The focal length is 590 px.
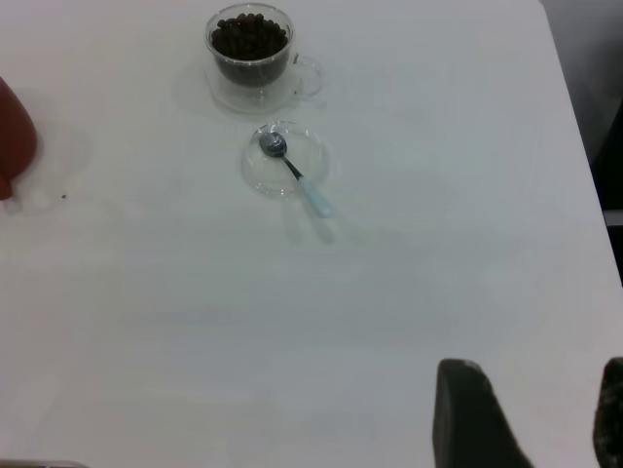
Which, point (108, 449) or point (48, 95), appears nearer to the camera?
point (108, 449)

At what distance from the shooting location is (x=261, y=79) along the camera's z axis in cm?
58.5

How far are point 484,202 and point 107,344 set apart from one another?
1.189 feet

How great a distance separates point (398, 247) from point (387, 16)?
12.52 inches

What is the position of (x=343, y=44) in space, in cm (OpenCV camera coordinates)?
(4.1, -22.4, 67.9)

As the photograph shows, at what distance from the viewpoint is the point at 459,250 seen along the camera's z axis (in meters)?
0.539

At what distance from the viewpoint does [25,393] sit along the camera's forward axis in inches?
18.37

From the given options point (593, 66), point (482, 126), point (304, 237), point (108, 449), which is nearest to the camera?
point (108, 449)

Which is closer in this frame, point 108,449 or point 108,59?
point 108,449

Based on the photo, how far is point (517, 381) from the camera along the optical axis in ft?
1.562

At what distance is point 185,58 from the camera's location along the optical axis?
2.182 ft

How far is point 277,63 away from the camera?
1.885 ft

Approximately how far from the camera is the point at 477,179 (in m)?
0.580

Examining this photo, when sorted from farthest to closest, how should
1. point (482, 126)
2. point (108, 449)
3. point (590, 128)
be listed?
point (590, 128)
point (482, 126)
point (108, 449)

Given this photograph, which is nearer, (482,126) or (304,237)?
(304,237)

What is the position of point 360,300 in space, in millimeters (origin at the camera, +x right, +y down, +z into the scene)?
(46, 52, 511)

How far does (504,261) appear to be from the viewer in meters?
0.533

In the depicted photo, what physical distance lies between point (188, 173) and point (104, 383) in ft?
0.705

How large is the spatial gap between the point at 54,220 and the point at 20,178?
0.210ft

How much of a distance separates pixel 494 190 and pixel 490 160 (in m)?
0.037

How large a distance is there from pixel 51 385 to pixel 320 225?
0.861 feet

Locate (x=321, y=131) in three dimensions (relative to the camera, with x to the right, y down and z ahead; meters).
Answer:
(0.015, -0.113, 0.611)

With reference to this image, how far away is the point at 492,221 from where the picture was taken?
555 mm
